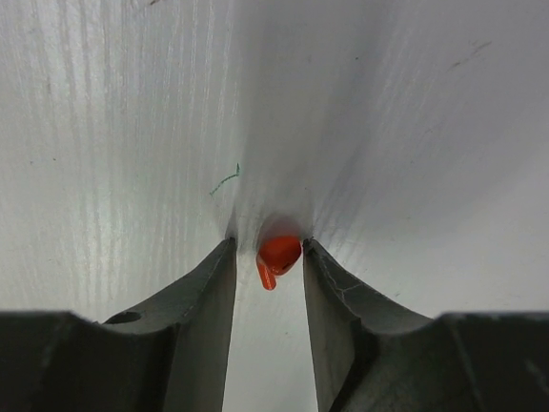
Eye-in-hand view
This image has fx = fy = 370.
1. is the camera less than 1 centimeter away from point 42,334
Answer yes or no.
No
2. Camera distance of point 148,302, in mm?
Approximately 85 millimeters
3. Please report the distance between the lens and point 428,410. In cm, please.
Approximately 3.9 centimeters
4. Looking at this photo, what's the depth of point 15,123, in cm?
Approximately 10.9 centimeters
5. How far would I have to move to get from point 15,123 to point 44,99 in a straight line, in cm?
Approximately 1.3 centimeters
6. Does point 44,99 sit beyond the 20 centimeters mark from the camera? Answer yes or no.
No
